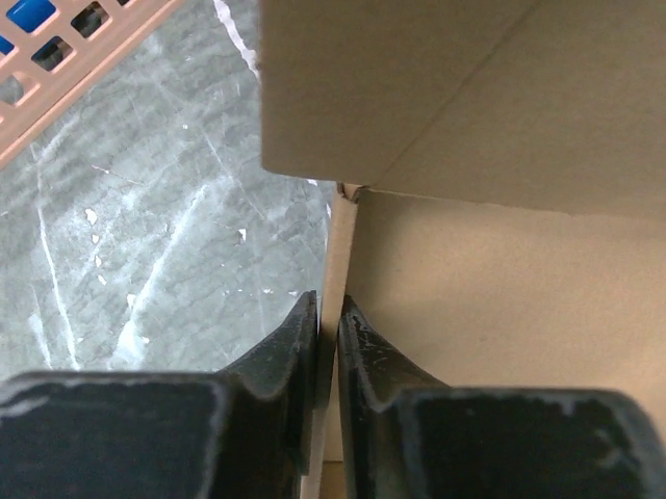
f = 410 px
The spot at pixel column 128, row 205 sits 19.2 cm from the camera.
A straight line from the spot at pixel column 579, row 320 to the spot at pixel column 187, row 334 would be 17.2 cm long.
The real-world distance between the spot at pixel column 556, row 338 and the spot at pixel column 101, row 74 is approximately 23.3 cm.
